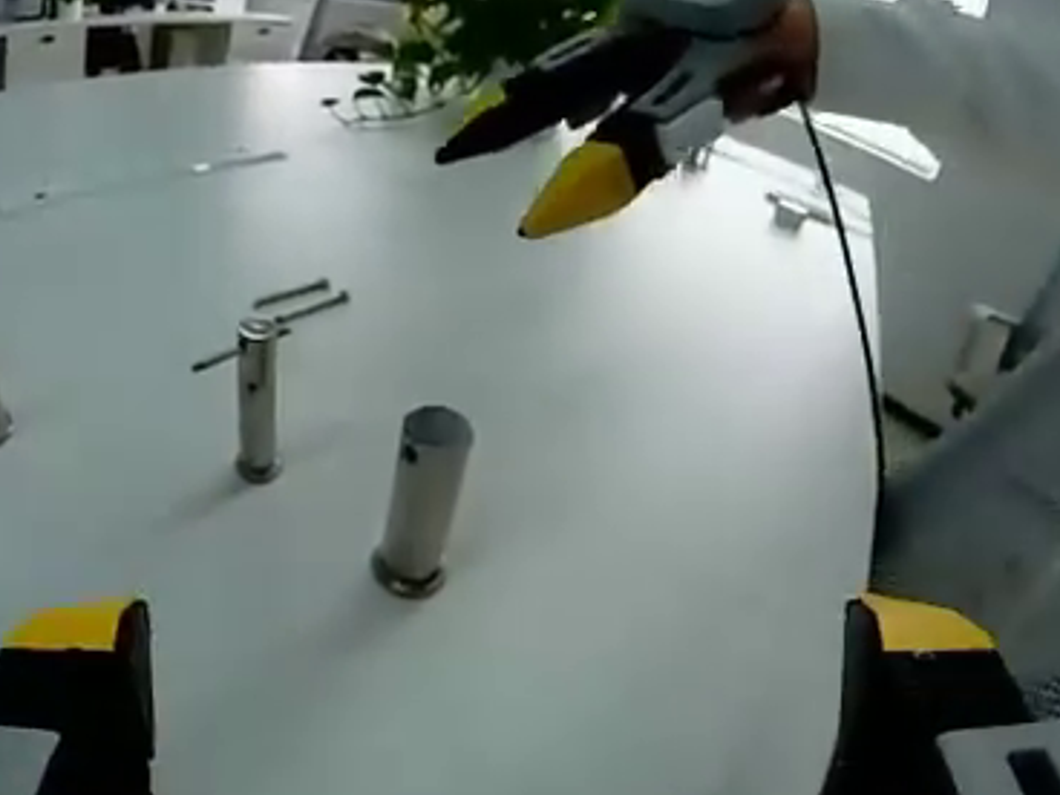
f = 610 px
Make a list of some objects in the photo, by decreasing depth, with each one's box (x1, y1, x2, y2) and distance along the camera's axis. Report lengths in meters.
- metal cylinder: [236, 317, 282, 484]; 0.211 m
- metal cylinder: [372, 406, 475, 599]; 0.160 m

